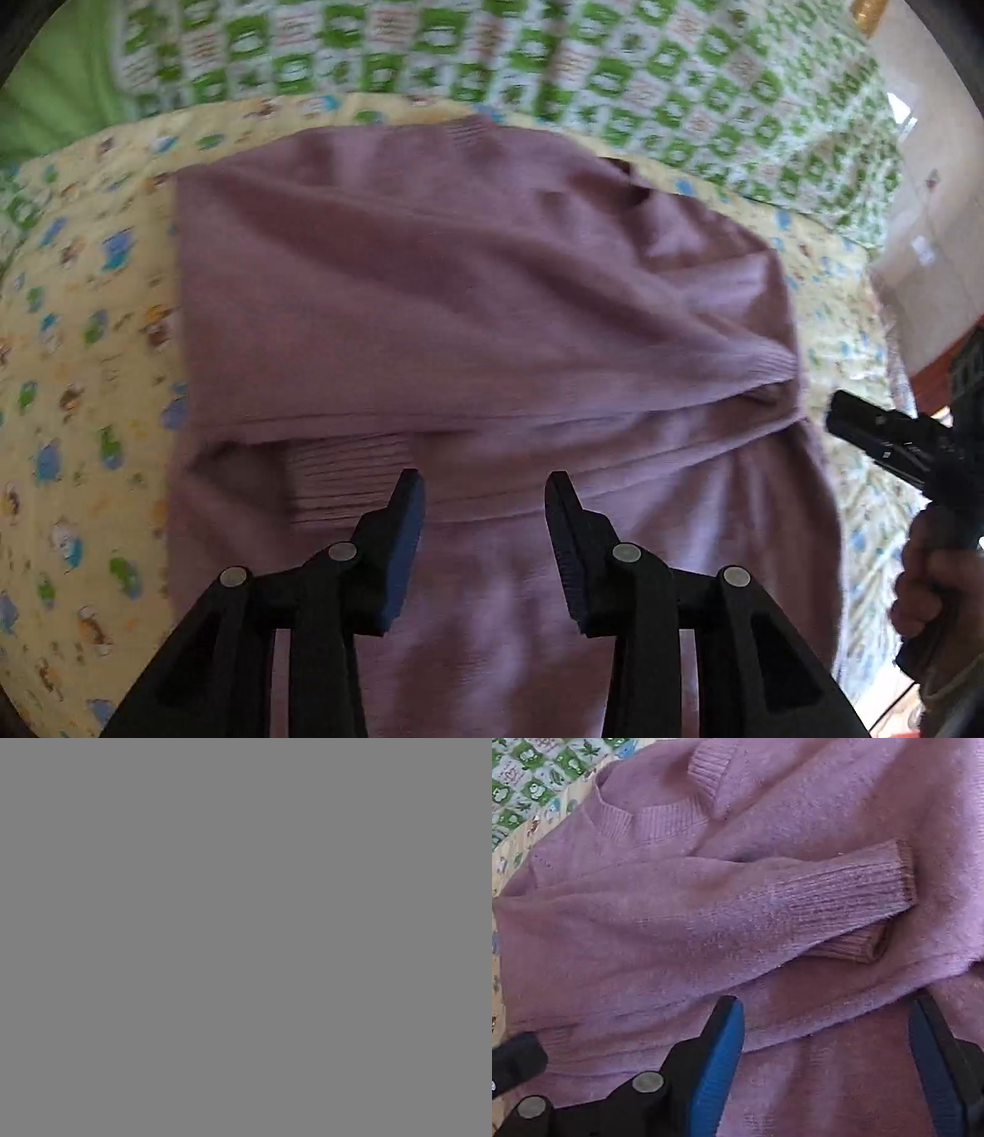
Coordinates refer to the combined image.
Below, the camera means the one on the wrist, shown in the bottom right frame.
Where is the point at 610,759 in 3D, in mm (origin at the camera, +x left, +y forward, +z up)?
(138, 383, 176)

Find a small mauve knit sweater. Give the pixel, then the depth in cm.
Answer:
[762,885], 19.5 cm

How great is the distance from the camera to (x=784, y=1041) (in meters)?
0.208

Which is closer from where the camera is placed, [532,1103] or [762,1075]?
[532,1103]

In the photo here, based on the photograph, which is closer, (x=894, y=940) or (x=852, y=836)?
(x=894, y=940)

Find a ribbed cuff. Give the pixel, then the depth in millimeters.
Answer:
(882, 885), 165 millimeters

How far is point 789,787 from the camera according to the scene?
0.219 metres

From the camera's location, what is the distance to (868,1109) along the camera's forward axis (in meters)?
0.167

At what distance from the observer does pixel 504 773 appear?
1.367ft

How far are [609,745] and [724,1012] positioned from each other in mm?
379

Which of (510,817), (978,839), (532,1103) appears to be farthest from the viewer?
(510,817)

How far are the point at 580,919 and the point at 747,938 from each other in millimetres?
143

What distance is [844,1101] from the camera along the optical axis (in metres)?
0.176

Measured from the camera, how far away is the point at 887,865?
0.164 m

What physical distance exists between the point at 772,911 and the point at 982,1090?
0.134 meters

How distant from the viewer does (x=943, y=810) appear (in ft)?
0.515

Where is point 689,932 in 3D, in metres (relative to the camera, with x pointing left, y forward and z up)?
(0.026, 0.219, 0.003)

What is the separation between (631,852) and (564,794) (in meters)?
0.192

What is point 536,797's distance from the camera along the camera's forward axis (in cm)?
46.5
